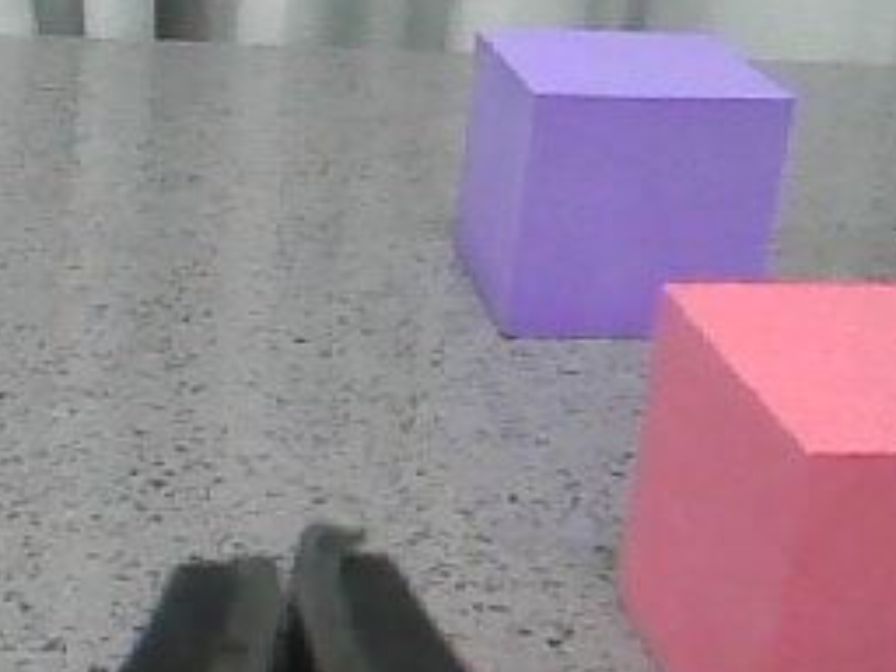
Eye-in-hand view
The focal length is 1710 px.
width of the purple cube: 8.1 cm
range to the purple cube: 38.7 cm
